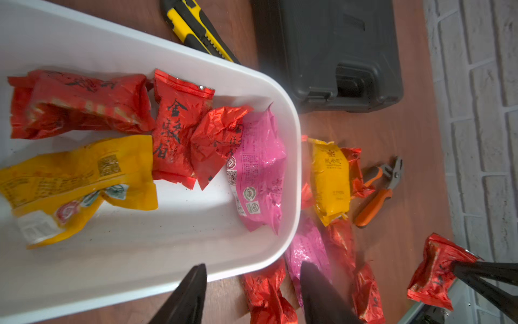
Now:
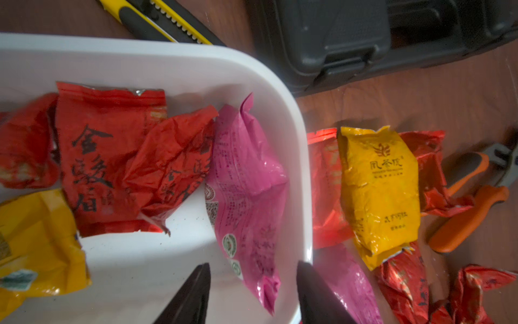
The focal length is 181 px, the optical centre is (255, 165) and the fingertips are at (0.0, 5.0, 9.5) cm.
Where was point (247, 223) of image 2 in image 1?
[261, 179]
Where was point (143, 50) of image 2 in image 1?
[217, 62]
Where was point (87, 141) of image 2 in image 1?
[174, 109]
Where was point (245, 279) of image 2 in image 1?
[262, 211]
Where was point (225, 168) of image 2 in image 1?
[251, 143]
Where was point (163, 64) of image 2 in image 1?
[225, 74]
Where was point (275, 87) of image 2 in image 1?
[285, 101]
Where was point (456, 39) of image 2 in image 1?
[364, 99]
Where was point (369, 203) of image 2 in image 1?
[324, 183]
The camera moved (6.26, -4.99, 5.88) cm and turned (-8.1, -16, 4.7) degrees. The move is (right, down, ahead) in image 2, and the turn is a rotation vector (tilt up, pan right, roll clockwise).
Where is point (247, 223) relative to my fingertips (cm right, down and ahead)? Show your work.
Match in image 1: (261, 179)
Lens distortion: small
Corrected for the turn = (261, 179) rotated by (8.1, 16, -4.7) degrees = (314, 151)
Parallax in y = 151 - 223 = -72 px
Pixels from centre = 151 - 165 = -14 px
Depth = (focal length * move down - pixels from centre * move ahead) / parallax = (181 * (-4.99) - (-14) * 5.88) / (-72) = (-903.19 - (-82.32)) / (-72) = -820.87 / (-72) = 11.4 cm
Right of the camera: about -0.5 cm
Down from the camera: about 3.4 cm
Offset = (right, down, depth) - fingertips = (-0.5, 3.4, 11.4) - (0.0, 5.0, 9.5) = (-0.5, -1.6, 1.9) cm
Between the fingers? no
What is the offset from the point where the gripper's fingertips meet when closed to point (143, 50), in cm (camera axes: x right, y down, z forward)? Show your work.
Match in image 1: (217, 62)
Lens distortion: small
Corrected for the turn = (217, 62) rotated by (8.1, 16, -4.7) degrees = (257, 30)
Parallax in x = 257 - 143 = 114 px
Pixels from centre = 257 - 255 = 2 px
Depth = (focal length * move right - pixels from centre * move ahead) / parallax = (181 * 6.26 - 2 * 5.88) / 114 = (1133.06 - 11.76) / 114 = 1121.3 / 114 = 9.8 cm
Right of the camera: about -6.1 cm
Down from the camera: about -5.9 cm
Offset = (right, down, depth) - fingertips = (-6.1, -5.9, 9.8) - (0.0, 5.0, 9.5) = (-6.1, -10.9, 0.3) cm
Between the fingers? no
